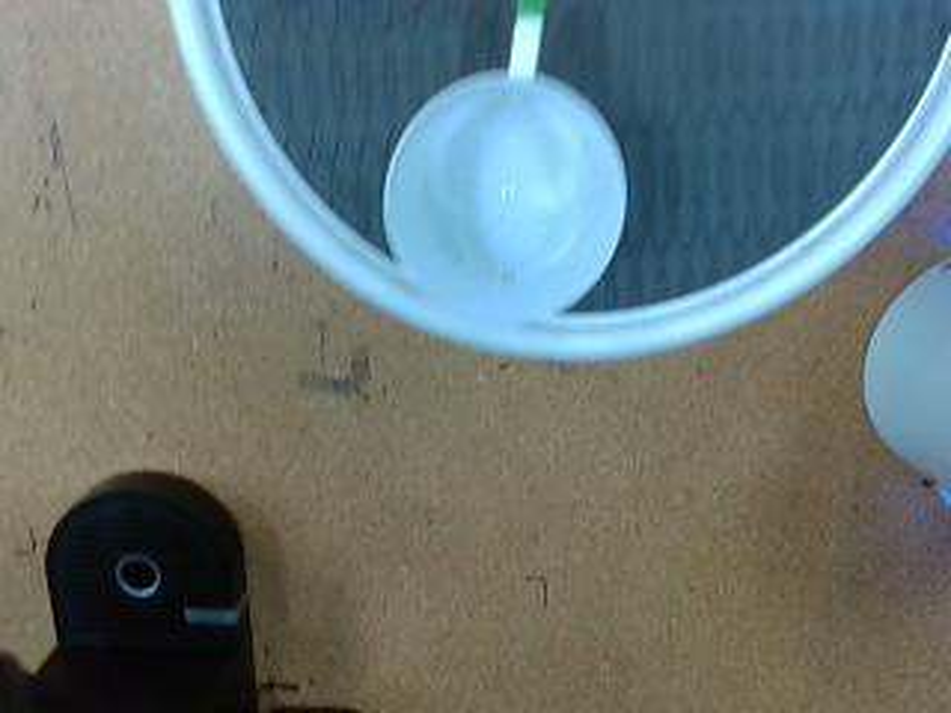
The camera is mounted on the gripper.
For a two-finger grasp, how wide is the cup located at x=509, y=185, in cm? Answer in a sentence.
The cup located at x=509, y=185 is approximately 7.3 cm in width.
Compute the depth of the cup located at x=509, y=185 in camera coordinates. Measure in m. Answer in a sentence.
The cup located at x=509, y=185 appears at a camera distance of 0.338 m.
